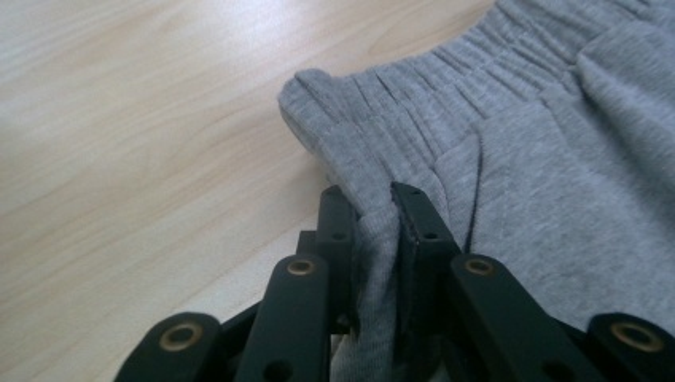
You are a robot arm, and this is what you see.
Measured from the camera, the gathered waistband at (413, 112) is 12.7 cm away.
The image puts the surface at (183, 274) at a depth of 11.3 cm.
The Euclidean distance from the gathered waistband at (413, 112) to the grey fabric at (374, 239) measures 5.8 cm.
